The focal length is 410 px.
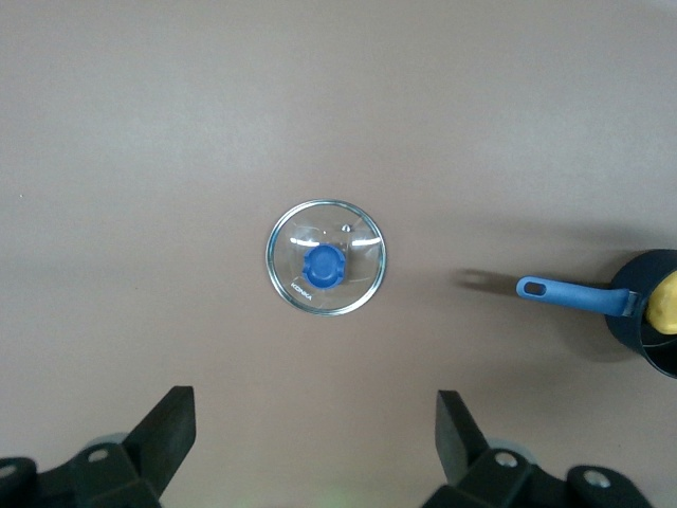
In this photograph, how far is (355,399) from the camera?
64.5 centimetres

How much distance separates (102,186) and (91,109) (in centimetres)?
10.5

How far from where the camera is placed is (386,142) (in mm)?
567

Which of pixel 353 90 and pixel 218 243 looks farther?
pixel 218 243

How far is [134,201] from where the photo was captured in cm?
58.5

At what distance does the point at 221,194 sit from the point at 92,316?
0.279 meters

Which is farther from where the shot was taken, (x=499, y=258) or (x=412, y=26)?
(x=499, y=258)

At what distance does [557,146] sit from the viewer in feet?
1.859

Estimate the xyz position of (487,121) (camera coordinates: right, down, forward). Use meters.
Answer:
(0.199, -0.189, 0.560)

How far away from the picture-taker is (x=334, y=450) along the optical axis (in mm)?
663

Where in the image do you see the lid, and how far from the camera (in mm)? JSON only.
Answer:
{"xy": [326, 259], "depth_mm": 545}

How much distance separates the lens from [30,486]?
9.7 cm

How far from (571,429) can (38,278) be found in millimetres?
860

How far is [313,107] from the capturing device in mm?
558

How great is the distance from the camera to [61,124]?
22.22 inches

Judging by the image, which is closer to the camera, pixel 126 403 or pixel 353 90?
pixel 353 90

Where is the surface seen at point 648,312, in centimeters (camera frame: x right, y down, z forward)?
(41.9, 7.4, 55.4)

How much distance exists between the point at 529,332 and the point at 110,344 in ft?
2.111
